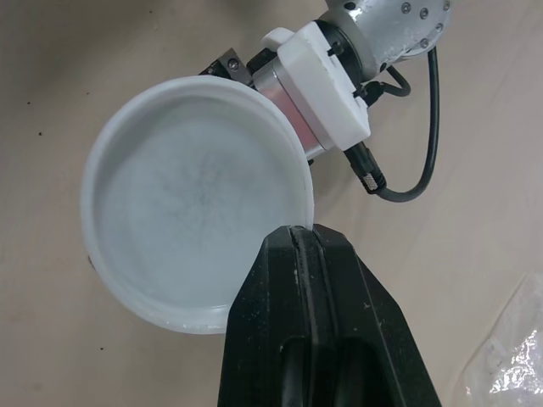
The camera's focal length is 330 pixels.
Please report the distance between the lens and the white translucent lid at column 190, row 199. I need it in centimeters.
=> 10.8
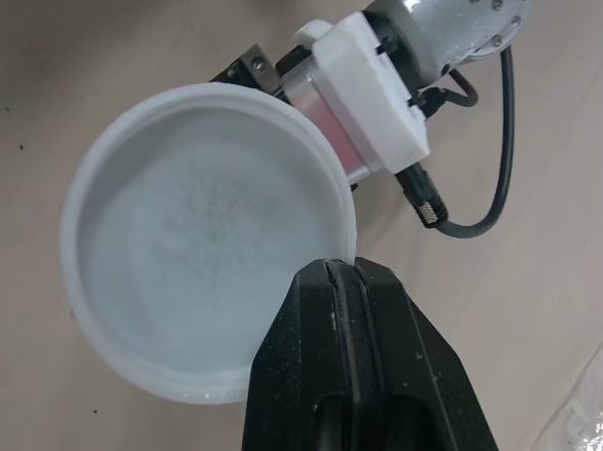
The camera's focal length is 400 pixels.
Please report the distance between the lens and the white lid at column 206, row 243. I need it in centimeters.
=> 10.7
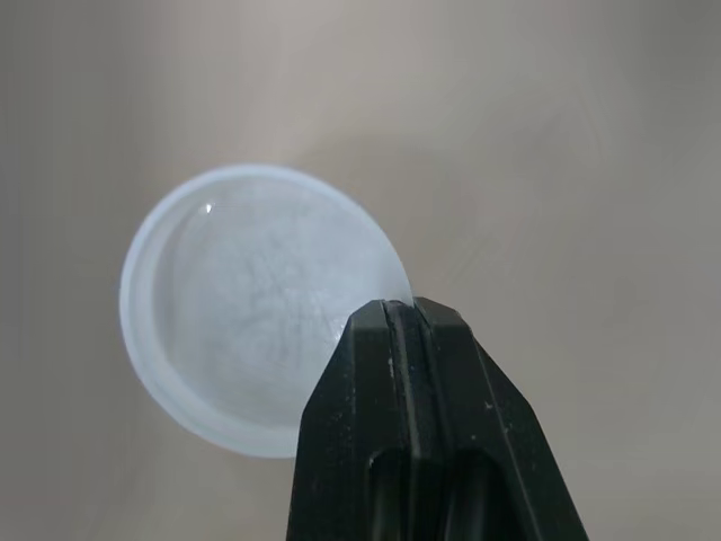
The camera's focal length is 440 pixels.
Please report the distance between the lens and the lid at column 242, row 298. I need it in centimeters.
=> 11.1
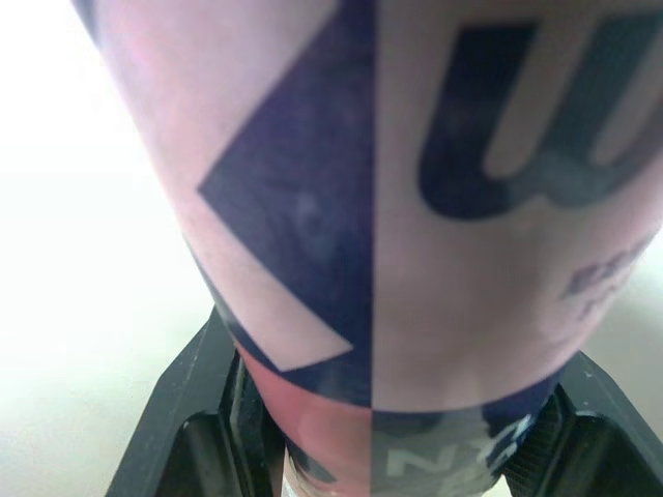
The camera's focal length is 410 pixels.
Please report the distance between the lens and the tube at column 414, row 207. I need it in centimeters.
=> 3.9
